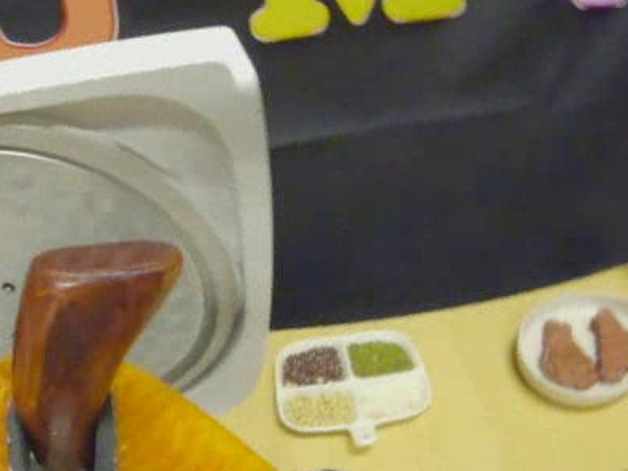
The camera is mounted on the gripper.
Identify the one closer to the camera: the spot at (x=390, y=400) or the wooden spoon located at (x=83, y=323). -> the wooden spoon located at (x=83, y=323)
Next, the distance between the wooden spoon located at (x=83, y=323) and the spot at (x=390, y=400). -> approx. 489 mm
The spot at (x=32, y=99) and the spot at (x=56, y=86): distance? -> approx. 9 mm
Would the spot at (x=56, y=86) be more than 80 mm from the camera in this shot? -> yep
